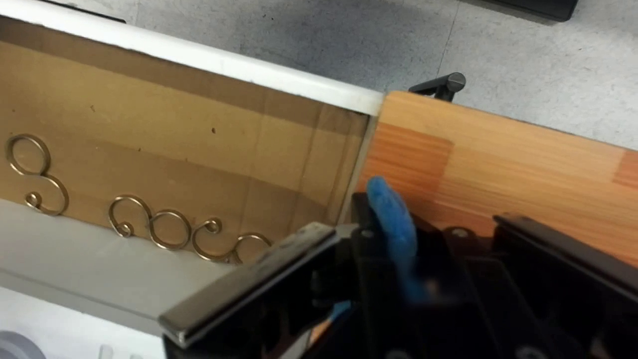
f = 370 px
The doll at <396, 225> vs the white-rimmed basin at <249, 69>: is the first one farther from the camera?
Nope.
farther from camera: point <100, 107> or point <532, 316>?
point <100, 107>
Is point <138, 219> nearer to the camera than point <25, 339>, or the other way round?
point <25, 339>
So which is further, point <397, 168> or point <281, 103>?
point <281, 103>
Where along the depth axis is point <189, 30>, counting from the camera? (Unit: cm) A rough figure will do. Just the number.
77
